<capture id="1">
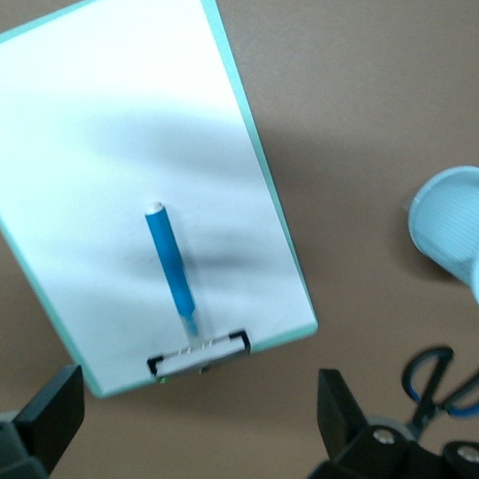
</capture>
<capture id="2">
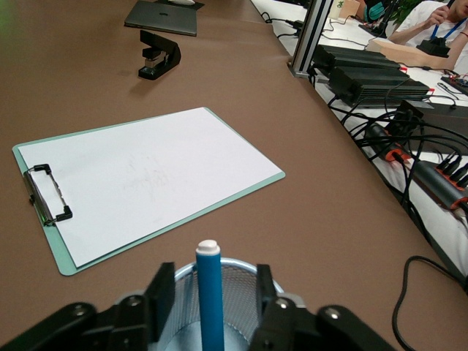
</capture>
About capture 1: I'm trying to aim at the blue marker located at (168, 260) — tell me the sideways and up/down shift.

left: 3.8 cm; up: 1.8 cm

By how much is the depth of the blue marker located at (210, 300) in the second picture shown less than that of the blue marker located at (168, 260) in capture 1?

16.8 cm

